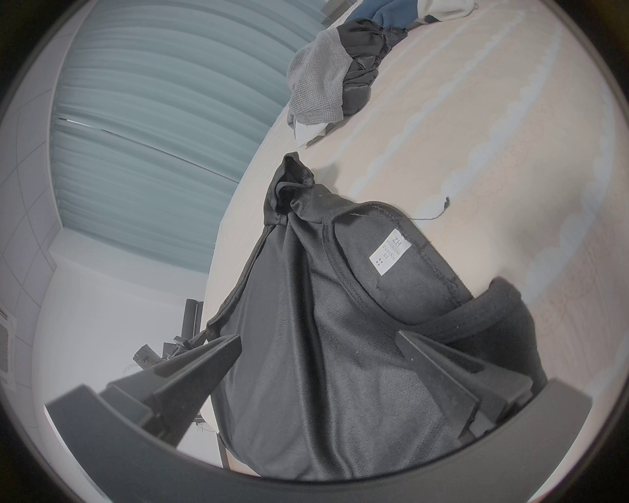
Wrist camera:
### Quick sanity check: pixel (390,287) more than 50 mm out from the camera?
yep

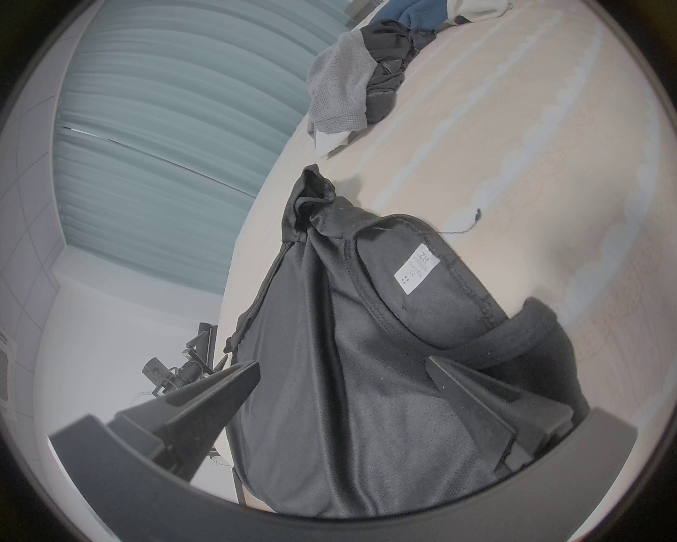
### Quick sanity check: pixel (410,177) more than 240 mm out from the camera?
nope

